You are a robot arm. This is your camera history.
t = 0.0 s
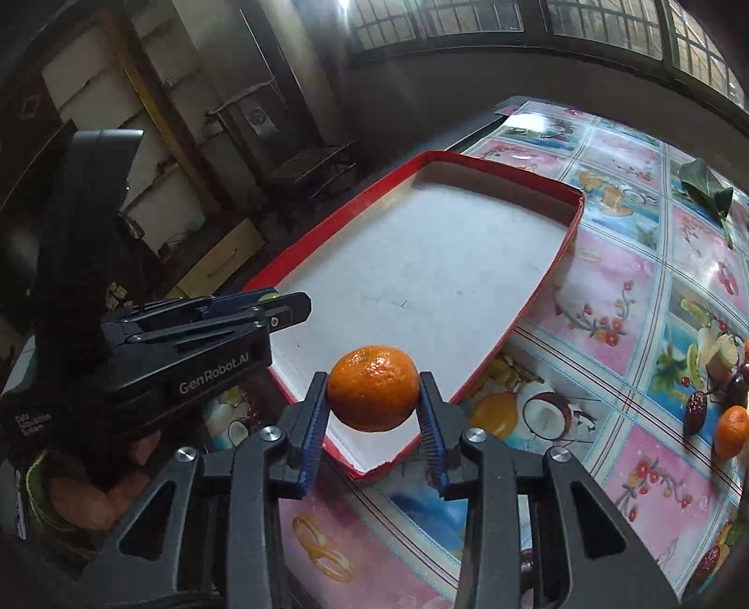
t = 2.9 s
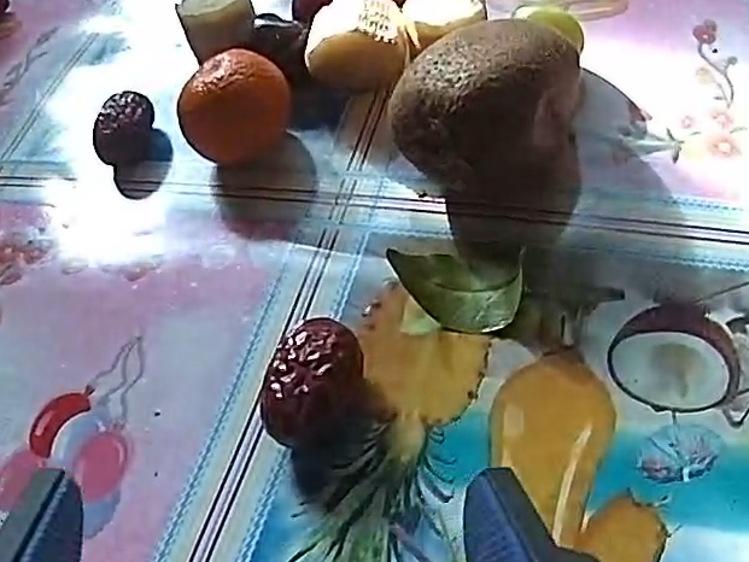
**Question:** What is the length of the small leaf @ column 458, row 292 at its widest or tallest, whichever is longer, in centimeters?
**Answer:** 3.1

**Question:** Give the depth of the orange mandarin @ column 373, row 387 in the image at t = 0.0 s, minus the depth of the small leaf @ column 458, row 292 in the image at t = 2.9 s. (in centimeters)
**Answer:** -8.3

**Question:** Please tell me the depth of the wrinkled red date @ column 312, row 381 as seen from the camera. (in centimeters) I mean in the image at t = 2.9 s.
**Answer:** 16.1

